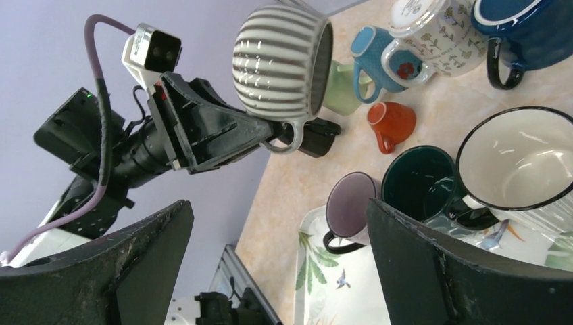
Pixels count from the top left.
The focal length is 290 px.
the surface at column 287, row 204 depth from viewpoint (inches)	26.8
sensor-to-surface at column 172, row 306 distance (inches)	20.6
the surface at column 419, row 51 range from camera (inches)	15.1
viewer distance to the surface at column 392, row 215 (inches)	4.6
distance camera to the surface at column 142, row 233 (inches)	3.8
